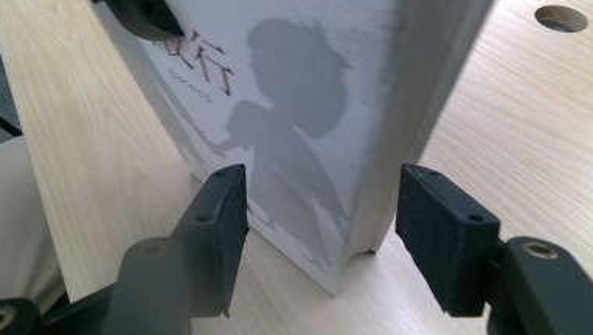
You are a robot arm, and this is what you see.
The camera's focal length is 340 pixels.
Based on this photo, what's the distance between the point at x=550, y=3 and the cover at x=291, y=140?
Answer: 40.9cm
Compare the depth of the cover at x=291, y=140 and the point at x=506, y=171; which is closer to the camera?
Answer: the cover at x=291, y=140
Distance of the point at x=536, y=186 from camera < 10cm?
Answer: nope
